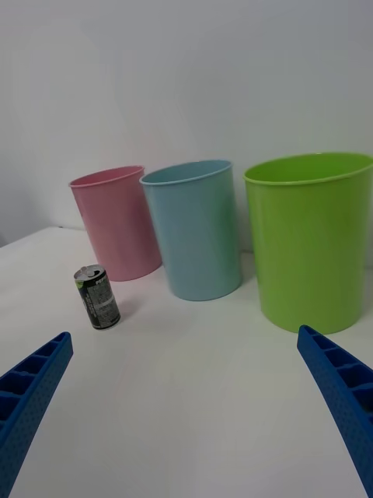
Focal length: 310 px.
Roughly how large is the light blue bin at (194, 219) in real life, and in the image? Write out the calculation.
True size ≈ 26.7 cm
Edge pixels: (184, 163), (203, 300)
Size in pixels = √((203 − 184)² + (300 − 163)²) = 138 px
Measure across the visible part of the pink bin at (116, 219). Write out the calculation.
True size ≈ 27.0 cm
Edge pixels: (105, 170), (132, 279)
Size in pixels = √((132 − 105)² + (279 − 170)²) = 112 px
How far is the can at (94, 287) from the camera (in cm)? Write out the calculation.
True size ≈ 11.1 cm
Edge pixels: (87, 266), (107, 327)
Size in pixels = √((107 − 87)² + (327 − 266)²) = 64 px
Depth = focal length × true size ÷ size in pixels = 310 × 11.1 ÷ 64 = 53.8 cm
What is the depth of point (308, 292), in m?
0.401
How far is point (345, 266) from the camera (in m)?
0.382
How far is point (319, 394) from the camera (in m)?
0.344
